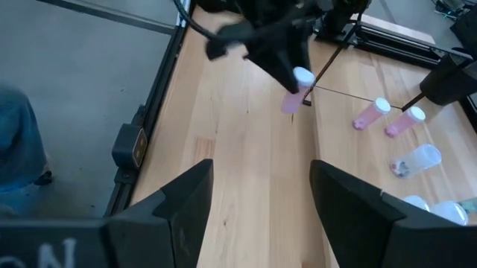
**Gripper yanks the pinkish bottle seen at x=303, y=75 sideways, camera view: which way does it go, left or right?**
Left

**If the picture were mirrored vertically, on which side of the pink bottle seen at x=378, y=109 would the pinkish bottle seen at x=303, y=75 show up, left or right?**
Left

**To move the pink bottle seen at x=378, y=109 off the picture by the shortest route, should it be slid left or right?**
Right

